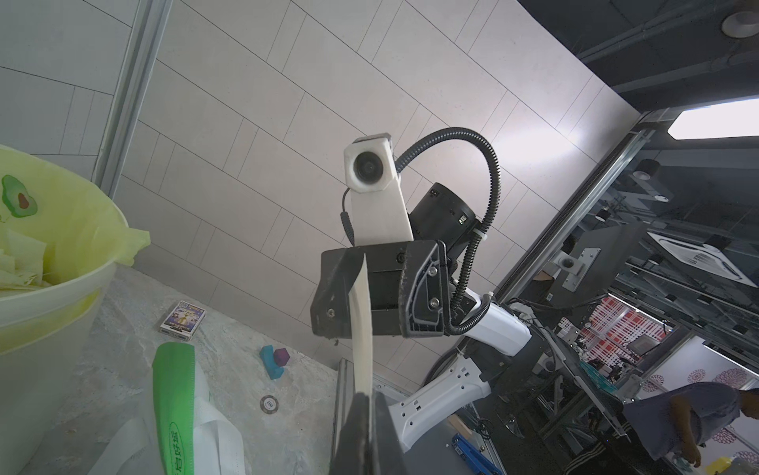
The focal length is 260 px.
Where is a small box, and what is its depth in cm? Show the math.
Pixel: (180, 325)
Edges: (173, 336), (192, 304)
Span in pixels = √((192 - 173)² + (336 - 304)²) = 37 px
True span ≈ 8.1 cm
Distance = focal length × true span / span in pixels = 260 × 8.1 / 37 = 56.9 cm
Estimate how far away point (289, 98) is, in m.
0.592
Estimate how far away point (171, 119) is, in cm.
59.4
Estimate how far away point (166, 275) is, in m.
0.707
